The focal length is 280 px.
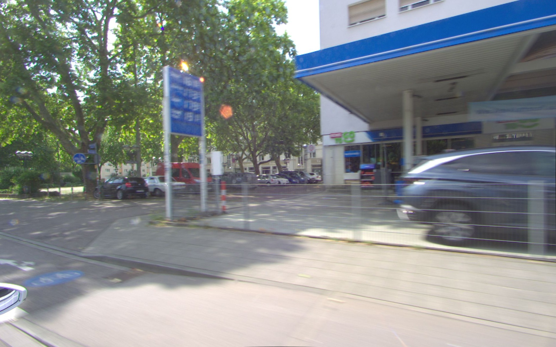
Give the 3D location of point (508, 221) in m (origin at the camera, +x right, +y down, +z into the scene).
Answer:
(3.52, 0.63, 4.34)

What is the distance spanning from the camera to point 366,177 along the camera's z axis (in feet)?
60.4

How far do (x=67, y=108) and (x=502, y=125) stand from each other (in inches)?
1335

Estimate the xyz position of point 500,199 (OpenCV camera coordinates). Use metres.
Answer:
(3.48, 0.32, 4.45)

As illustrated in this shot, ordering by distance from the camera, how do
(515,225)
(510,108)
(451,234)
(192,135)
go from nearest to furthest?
1. (515,225)
2. (451,234)
3. (192,135)
4. (510,108)

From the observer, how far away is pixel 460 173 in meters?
4.89

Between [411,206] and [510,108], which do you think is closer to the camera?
[411,206]

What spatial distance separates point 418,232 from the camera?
6182mm

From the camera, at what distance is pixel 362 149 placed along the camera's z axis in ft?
62.9

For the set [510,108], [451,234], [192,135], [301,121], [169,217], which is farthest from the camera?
[301,121]

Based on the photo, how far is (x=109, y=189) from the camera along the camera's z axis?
1830 centimetres

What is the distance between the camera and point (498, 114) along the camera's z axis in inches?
382

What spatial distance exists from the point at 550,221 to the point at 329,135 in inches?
641

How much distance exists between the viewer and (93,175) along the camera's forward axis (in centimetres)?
2162

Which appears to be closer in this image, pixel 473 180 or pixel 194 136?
pixel 473 180

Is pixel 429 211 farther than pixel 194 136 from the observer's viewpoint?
No

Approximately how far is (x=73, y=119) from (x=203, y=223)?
83.8 ft

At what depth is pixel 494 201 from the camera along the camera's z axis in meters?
4.47

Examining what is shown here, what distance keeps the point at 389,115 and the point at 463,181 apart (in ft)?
39.6

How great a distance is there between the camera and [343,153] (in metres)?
19.8

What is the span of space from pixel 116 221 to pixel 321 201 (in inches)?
349

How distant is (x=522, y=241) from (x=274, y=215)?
607 centimetres

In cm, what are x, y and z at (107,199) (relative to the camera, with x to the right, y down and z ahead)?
(-1065, 123, 1767)
